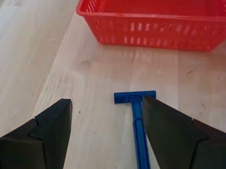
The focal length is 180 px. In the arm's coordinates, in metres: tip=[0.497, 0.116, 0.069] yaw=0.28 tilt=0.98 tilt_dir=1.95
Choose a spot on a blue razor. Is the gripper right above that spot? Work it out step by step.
Blue razor: at (135, 119)
Where the gripper would land: (112, 134)
Error right in the picture ≈ 0.024 m
Error up in the picture ≈ 0.013 m
Picture right, in the arm's axes = (cos(yaw), sin(yaw)) = (cos(0.28), sin(0.28)) = (0.961, 0.276)
Picture up, in the arm's axes = (-sin(yaw), cos(yaw)) = (-0.276, 0.961)
Move = error right × picture right + error up × picture up = 0.024 × (0.961, 0.276) + 0.013 × (-0.276, 0.961) = (0.019, 0.019) m
Target = tip + move = (0.497, 0.116) + (0.019, 0.019) = (0.516, 0.135) m
Length of the move = √(0.019² + 0.019²) = 0.027 m
Lined up (within 0.02 m)? 0.027 ≥ 0.02, so no
